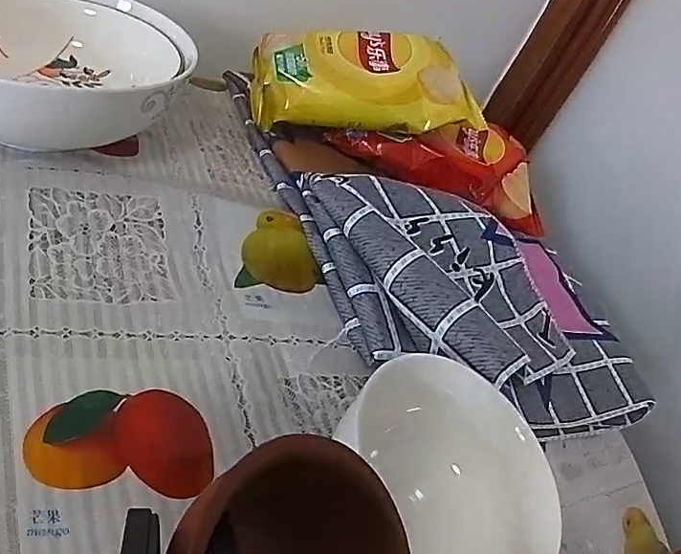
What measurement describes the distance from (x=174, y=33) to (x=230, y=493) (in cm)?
37.7

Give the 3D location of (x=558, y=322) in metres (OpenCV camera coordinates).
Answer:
(0.173, 0.029, 0.443)

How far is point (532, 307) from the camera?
0.428 metres

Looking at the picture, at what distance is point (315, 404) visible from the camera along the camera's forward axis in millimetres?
299

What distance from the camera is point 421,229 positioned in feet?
1.314

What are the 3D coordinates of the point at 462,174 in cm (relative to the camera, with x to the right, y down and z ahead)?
(10.7, -8.8, 49.5)

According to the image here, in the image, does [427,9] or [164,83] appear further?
[427,9]

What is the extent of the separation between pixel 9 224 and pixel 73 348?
86 millimetres

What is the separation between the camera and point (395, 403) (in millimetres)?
264

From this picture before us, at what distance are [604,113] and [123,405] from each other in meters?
0.613

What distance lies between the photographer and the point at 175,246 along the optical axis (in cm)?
32.7

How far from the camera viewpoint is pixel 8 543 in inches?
6.82

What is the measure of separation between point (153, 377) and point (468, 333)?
0.160 meters

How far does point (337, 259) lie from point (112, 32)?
247 millimetres

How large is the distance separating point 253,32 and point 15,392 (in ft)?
1.377

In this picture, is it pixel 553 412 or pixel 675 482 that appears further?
pixel 675 482

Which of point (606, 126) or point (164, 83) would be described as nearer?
point (164, 83)

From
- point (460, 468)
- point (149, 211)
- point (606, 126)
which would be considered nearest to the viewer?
point (460, 468)

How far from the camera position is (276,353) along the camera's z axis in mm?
309

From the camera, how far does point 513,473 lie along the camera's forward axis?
27.6 cm

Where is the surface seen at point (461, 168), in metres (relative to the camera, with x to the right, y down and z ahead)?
(0.106, -0.093, 0.494)

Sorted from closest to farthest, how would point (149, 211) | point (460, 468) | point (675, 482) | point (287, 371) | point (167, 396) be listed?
point (167, 396), point (460, 468), point (287, 371), point (149, 211), point (675, 482)

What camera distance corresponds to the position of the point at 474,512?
27.4 cm
